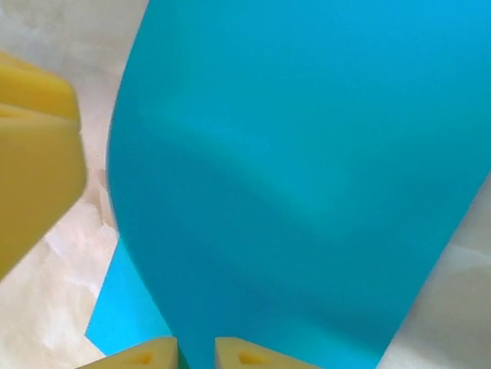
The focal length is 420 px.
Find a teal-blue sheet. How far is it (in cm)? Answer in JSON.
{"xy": [327, 90], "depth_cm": 11.3}
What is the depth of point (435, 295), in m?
0.103
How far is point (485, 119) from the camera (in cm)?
9.6
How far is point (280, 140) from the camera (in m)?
0.121
